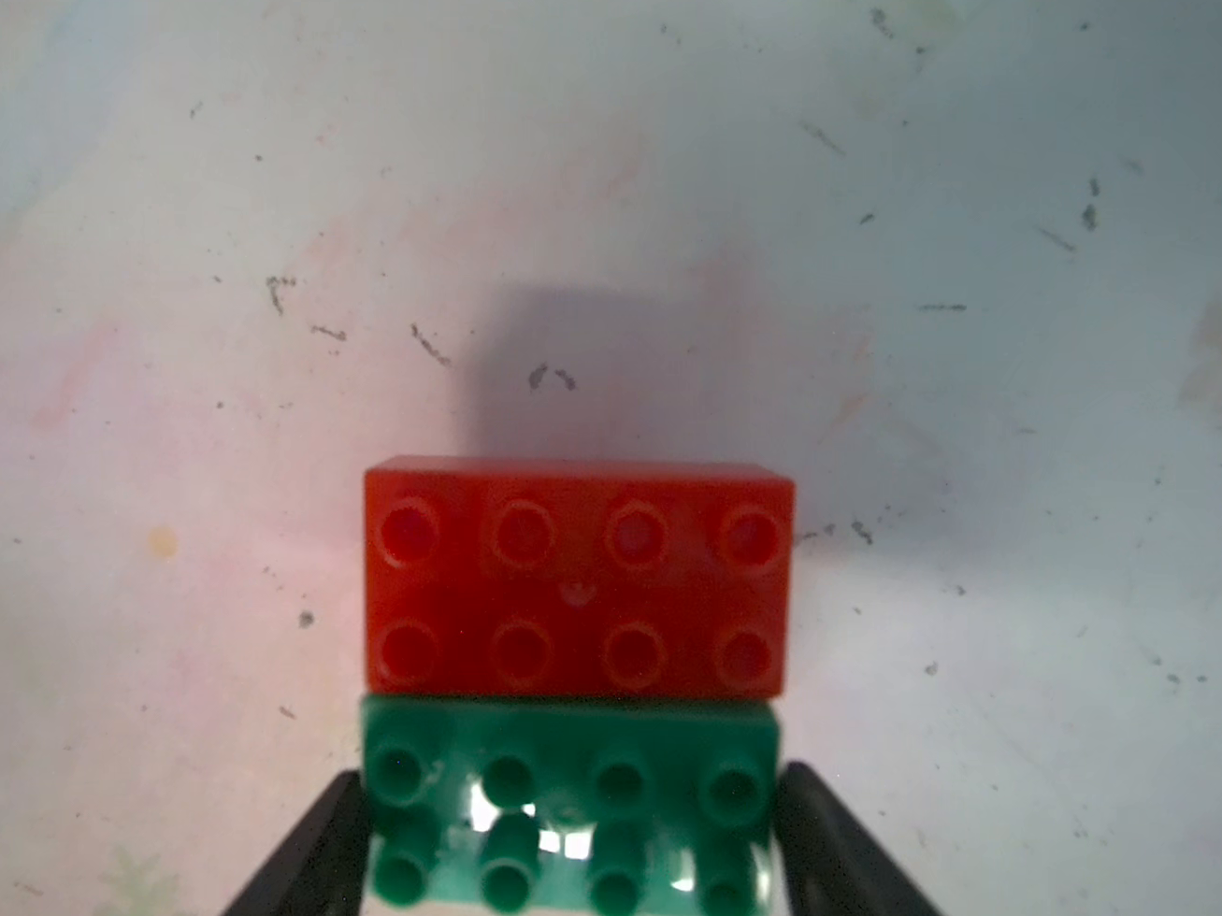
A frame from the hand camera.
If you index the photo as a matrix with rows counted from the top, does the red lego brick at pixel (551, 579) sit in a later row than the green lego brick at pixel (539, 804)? No
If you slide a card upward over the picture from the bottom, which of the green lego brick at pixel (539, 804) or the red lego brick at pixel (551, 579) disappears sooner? The green lego brick
